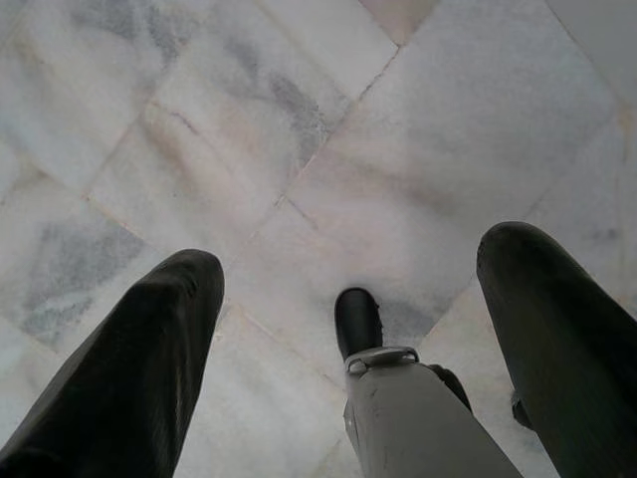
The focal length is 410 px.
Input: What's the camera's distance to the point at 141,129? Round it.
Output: That's 66 cm.
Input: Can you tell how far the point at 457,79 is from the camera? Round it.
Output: Depth: 63 cm.
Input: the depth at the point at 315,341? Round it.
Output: Depth: 65 cm.
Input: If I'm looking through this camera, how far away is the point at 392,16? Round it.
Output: It's 64 cm away.
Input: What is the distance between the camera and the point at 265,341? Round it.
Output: Around 65 cm.
